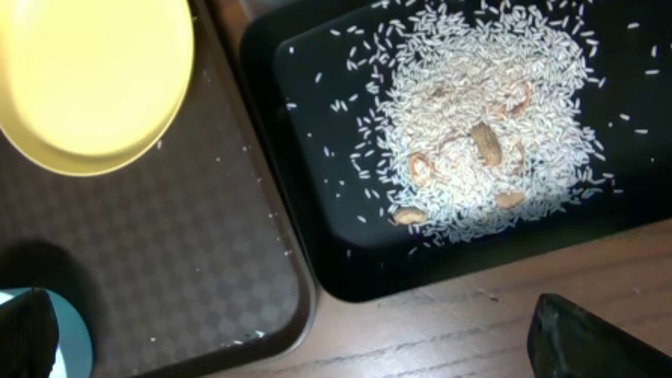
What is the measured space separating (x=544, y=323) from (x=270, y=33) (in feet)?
0.900

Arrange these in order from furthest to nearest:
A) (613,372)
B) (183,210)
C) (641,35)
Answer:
(183,210) > (641,35) > (613,372)

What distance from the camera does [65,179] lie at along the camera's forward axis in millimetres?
370

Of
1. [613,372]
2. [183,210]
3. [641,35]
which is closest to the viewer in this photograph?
[613,372]

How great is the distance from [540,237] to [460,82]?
0.350 feet

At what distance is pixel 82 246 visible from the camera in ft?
1.226

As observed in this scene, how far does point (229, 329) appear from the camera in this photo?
1.176 ft

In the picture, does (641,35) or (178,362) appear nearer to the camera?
(641,35)

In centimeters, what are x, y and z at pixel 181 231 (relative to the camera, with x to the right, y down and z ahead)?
(-11.5, 3.1, 35.7)

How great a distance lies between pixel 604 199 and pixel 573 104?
0.059 metres

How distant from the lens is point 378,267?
335 millimetres

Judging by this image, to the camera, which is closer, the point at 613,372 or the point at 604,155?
the point at 613,372

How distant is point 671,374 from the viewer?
0.070 metres

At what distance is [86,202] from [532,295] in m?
0.326

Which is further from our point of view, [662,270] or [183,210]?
[183,210]

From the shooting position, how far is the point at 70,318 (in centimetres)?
36.4

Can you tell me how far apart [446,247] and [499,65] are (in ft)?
0.390

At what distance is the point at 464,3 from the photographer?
1.009 feet

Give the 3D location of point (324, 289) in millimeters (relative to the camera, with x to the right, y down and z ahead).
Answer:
(-9, 69, 345)

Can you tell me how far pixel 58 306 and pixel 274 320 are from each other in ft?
0.567

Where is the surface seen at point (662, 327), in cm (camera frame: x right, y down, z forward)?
(19.0, 8.1, 31.2)

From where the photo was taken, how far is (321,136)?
0.332m

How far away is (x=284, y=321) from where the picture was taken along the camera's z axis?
0.351 metres
